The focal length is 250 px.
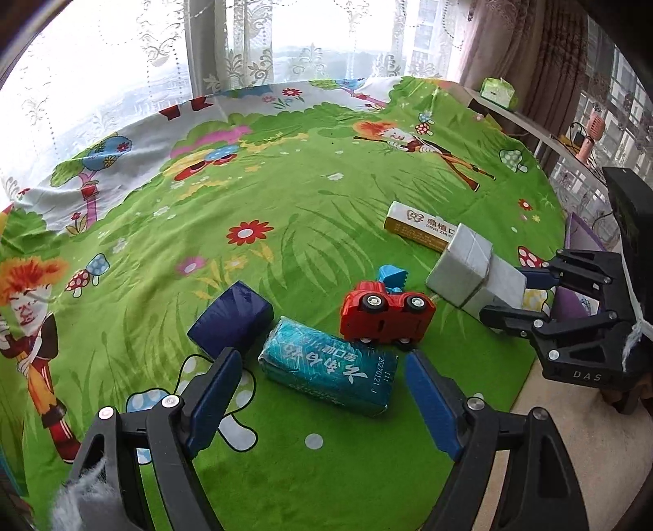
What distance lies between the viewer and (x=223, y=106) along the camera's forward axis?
0.373m

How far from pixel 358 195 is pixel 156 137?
0.374m

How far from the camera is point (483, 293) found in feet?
0.497

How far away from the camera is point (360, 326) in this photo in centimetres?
14.5

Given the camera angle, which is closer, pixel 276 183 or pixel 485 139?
pixel 276 183

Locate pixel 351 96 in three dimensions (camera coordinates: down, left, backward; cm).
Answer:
(-44.3, -6.9, -47.6)

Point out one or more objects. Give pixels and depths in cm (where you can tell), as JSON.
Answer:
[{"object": "teal tissue pack", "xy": [329, 369], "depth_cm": 11.9}, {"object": "dark blue box", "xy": [231, 321], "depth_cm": 13.7}, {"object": "red toy truck", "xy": [386, 315], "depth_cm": 13.8}, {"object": "green box", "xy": [496, 92]}]

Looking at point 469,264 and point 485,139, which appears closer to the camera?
point 469,264

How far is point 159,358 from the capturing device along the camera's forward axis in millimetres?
142

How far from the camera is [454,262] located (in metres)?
0.157

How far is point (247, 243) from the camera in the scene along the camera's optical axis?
206mm

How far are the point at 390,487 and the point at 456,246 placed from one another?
160 millimetres

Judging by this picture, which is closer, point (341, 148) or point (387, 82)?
point (341, 148)

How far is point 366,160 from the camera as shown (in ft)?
1.005

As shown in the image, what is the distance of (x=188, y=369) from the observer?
13.9cm

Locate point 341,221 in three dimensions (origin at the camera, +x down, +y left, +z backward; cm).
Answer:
(-5.5, -1.8, -22.5)

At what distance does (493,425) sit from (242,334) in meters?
0.126

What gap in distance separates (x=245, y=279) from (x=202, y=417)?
5.06 inches
